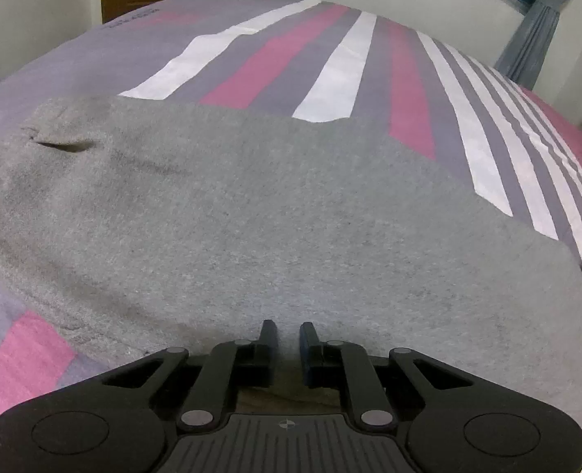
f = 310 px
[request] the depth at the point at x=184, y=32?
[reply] about 0.426 m
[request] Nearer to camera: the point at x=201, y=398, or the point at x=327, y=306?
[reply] the point at x=201, y=398
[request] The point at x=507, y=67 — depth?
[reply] about 1.316 m
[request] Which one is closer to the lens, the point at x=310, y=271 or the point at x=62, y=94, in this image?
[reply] the point at x=310, y=271
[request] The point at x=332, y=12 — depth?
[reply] about 0.743 m
